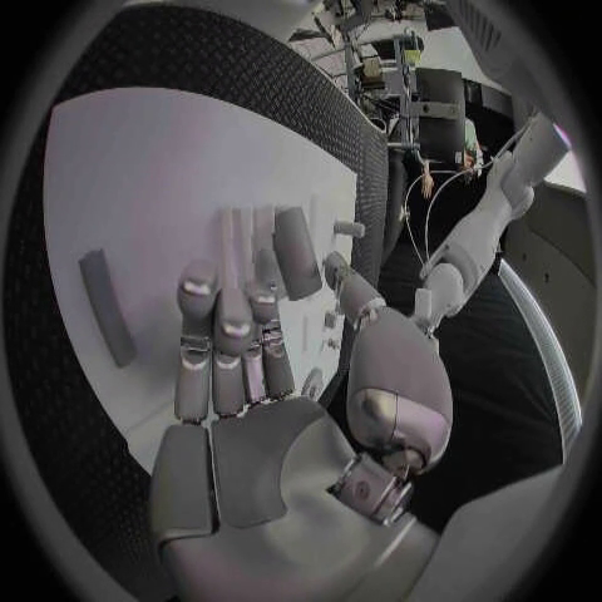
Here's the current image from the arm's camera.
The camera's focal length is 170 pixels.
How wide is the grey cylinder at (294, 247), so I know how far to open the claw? 3.0 centimetres
